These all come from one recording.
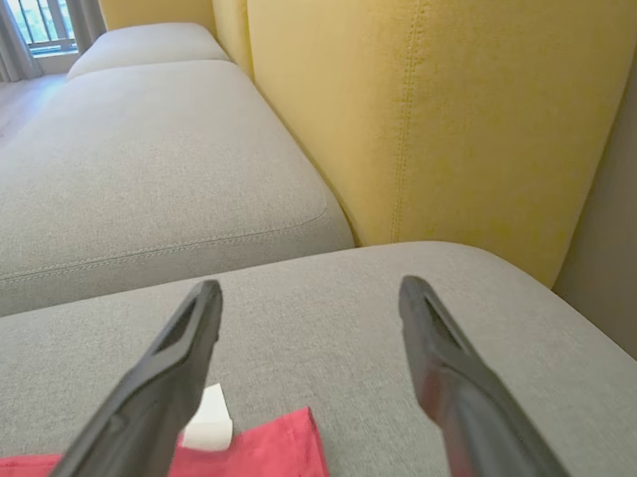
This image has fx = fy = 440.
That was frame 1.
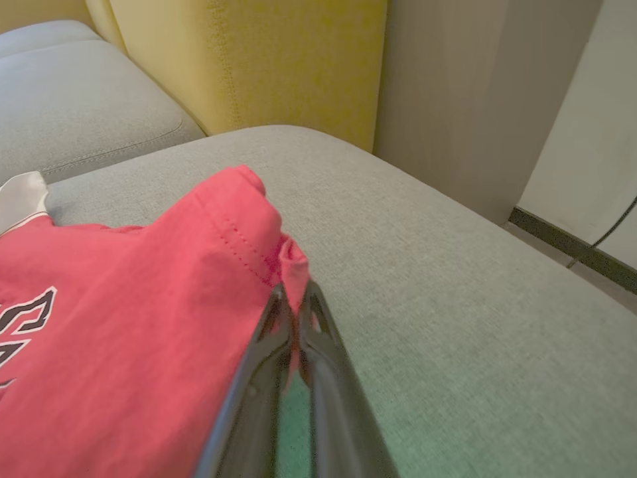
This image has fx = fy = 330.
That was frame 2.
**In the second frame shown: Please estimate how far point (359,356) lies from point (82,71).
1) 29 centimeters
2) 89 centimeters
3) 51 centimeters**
2

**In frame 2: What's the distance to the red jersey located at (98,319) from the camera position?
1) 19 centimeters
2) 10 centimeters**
2

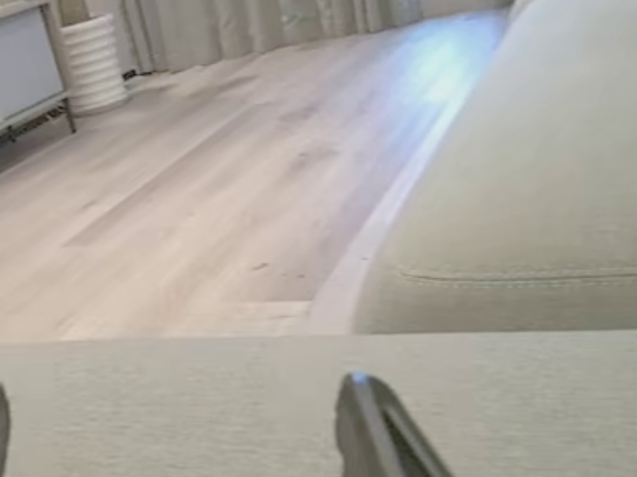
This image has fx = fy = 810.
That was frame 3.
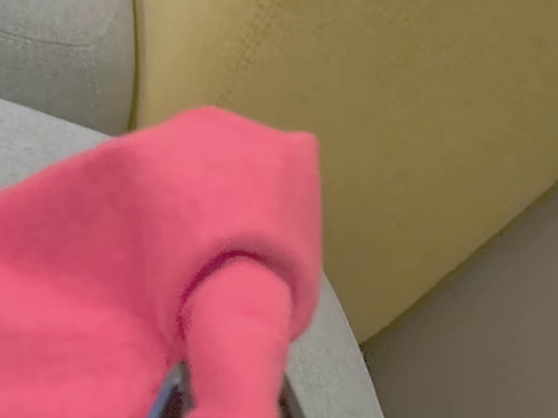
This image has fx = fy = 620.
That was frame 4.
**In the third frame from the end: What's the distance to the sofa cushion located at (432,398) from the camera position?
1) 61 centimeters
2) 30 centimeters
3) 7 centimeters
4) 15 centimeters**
4

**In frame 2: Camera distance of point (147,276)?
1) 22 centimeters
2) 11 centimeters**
2

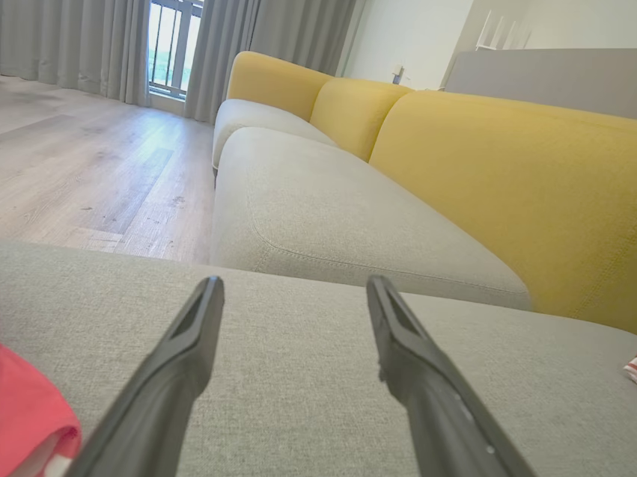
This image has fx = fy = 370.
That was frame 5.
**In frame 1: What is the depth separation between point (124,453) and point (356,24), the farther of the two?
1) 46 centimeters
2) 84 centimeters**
1

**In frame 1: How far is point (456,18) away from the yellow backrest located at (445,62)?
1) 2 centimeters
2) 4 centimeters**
2

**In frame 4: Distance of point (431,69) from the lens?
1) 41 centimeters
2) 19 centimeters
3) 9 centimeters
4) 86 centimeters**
1

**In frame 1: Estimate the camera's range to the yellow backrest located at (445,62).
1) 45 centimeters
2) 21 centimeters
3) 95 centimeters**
1

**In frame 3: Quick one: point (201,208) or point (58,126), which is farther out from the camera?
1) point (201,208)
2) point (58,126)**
2

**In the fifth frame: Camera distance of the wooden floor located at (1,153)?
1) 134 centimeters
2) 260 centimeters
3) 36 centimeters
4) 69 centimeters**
1

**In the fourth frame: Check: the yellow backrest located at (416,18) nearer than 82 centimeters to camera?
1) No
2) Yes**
2

